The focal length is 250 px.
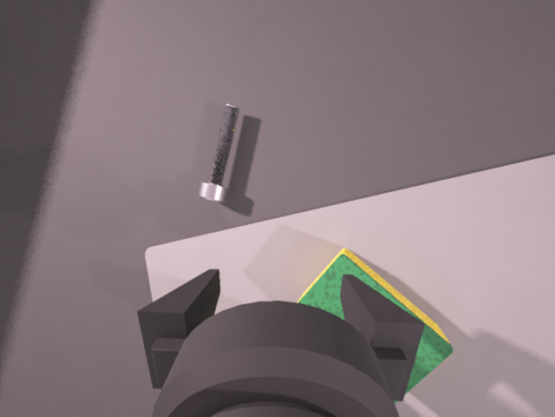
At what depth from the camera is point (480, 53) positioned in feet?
0.65

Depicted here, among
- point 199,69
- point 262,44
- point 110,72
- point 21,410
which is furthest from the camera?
point 21,410

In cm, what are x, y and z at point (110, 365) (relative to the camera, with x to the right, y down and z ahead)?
(-22.2, 20.8, 32.7)

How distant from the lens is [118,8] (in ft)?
1.07

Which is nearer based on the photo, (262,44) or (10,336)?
(262,44)

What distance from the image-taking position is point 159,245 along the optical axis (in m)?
0.30

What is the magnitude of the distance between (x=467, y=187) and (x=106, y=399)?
0.49m

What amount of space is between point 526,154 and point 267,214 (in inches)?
8.54

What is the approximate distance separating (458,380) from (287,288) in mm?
155

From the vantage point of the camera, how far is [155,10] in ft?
1.00

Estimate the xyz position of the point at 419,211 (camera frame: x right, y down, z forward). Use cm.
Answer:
(12.0, 0.3, 20.8)

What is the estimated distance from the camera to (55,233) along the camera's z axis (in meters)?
0.37

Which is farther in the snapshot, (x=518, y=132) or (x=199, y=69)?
(x=199, y=69)

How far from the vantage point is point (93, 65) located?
13.47 inches

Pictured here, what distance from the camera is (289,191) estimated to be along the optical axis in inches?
9.76

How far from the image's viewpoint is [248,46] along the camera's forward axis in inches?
10.40

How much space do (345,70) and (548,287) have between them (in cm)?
23.6

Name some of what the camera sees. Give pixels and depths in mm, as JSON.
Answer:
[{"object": "bolt", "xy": [222, 153], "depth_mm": 250}]
